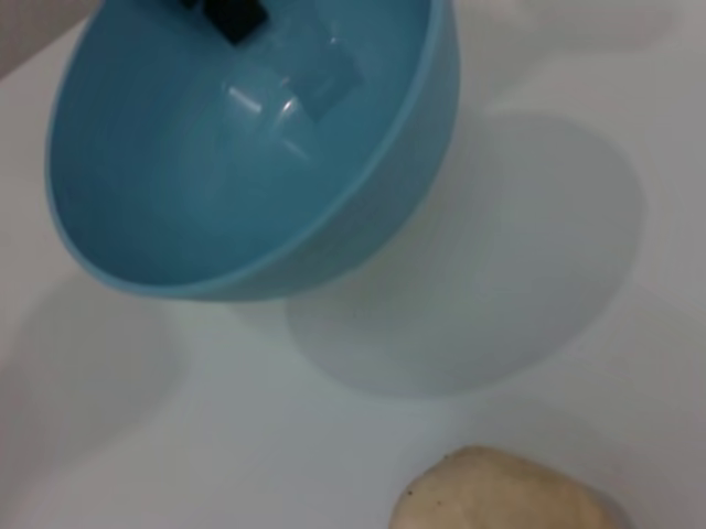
depth to the spot at pixel <239, 317>	303 mm
